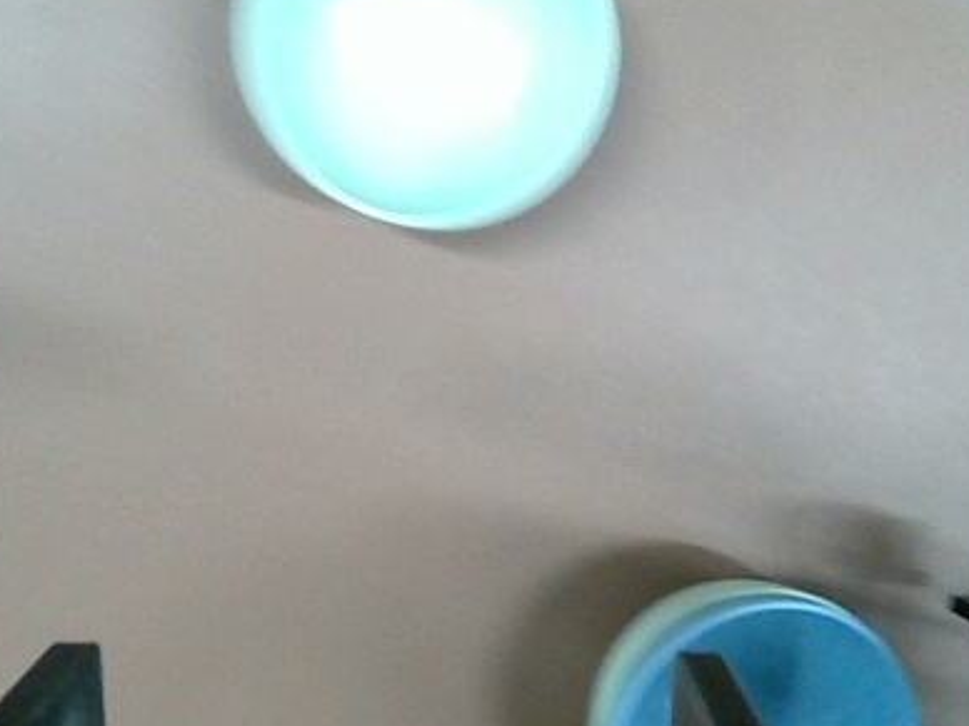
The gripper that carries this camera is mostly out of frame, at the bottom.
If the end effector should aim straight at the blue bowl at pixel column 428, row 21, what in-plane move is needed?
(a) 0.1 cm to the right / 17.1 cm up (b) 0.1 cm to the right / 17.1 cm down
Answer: (a)
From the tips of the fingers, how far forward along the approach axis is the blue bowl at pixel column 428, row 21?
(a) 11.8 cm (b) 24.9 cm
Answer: (b)
